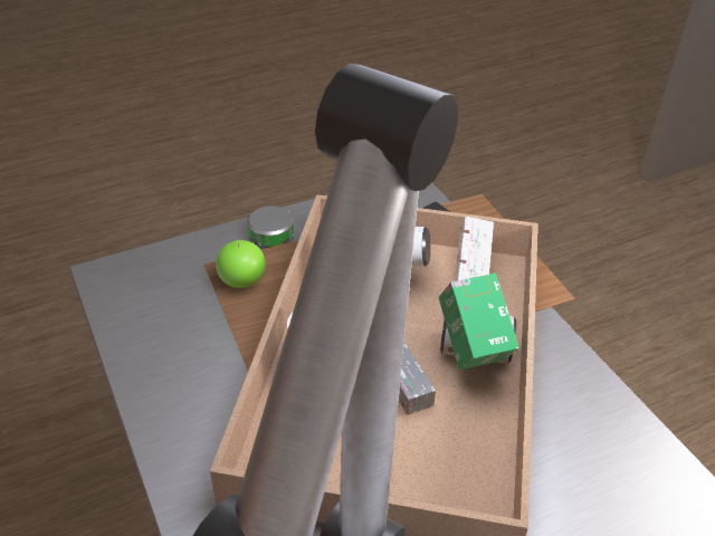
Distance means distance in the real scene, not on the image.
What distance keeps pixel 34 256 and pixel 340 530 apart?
6.425 feet

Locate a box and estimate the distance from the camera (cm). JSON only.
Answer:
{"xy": [477, 321], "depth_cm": 112.8}

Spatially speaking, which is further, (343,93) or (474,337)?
(474,337)

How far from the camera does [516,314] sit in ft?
4.328

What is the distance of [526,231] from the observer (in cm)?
139.2

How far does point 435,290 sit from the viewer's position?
1.358 metres

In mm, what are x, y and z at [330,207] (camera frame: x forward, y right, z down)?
(517, -18, -40)

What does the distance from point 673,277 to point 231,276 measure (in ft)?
5.537

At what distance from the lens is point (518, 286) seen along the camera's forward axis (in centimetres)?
137.0

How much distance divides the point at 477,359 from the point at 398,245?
1.891 feet

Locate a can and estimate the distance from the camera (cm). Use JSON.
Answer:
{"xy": [270, 226], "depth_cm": 143.2}

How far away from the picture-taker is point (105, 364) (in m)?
1.228

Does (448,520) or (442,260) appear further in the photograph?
(442,260)

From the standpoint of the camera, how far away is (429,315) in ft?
4.310

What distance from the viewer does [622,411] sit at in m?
1.177

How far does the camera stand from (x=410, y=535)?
100.9cm

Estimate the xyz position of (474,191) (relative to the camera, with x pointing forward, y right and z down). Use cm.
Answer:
(281.4, 41.8, -27.4)

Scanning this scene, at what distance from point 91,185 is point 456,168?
1.323m

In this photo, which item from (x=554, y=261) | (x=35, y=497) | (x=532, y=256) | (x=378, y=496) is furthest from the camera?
(x=554, y=261)
